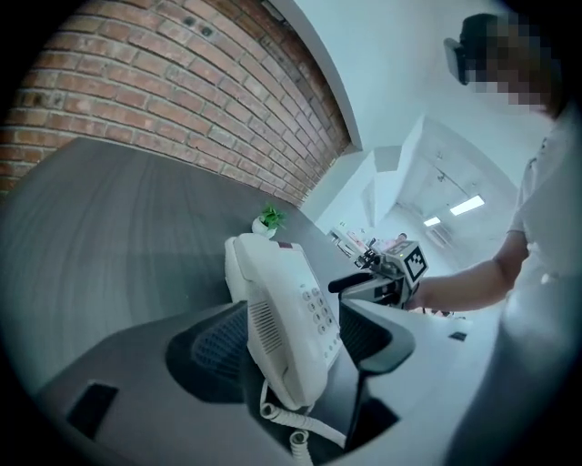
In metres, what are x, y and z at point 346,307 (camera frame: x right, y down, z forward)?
(0.033, 0.047, 0.075)

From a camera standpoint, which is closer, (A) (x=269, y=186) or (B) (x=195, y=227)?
(B) (x=195, y=227)

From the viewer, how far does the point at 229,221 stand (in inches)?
12.36

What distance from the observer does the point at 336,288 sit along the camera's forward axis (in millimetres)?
264

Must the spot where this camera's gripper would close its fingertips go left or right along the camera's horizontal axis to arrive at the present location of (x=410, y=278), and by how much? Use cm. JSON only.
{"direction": "right", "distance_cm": 20.9}

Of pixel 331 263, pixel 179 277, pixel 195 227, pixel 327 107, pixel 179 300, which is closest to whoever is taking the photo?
pixel 179 300

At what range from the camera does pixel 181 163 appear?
0.39 metres

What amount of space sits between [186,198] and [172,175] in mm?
127

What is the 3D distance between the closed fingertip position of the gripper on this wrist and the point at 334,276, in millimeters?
382

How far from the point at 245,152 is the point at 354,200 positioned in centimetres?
109.1

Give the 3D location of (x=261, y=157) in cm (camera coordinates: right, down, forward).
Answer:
(-15.0, -37.0, 61.4)

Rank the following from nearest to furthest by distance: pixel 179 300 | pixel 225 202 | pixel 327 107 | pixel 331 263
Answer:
pixel 179 300 → pixel 225 202 → pixel 331 263 → pixel 327 107

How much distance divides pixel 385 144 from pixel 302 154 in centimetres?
63.1

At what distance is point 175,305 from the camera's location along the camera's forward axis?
112mm

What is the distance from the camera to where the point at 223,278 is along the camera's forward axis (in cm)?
18.6

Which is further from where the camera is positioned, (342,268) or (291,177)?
(291,177)

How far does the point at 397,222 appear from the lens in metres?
4.57

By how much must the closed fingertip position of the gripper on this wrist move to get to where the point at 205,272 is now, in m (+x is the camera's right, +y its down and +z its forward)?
(-0.132, 0.004, 0.062)

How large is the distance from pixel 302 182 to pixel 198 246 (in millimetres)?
863

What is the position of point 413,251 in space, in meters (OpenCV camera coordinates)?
(0.229, 0.037, 0.207)

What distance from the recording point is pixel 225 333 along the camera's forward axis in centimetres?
6.0

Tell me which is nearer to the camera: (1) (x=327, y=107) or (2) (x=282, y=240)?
(2) (x=282, y=240)

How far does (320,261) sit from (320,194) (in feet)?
2.33

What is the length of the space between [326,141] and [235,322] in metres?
1.01

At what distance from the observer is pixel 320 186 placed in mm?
1046

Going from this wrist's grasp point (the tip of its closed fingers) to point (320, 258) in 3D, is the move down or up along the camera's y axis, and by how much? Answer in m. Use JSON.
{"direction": "down", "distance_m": 0.047}

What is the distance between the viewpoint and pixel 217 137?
432 millimetres
